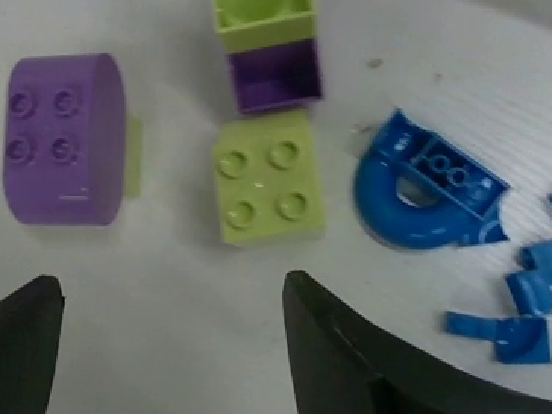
Query: Suppose a robot must pull the purple lego at (65, 99), not push it, so it ends up further off-centre in the image. Which side of the purple lego at (65, 99) should the gripper hold, left or right?
Result: Left
Query: If the purple lego at (65, 99) were pushed directly toward the centre of the photo, which way would it move in the image, left or right?
Result: Right
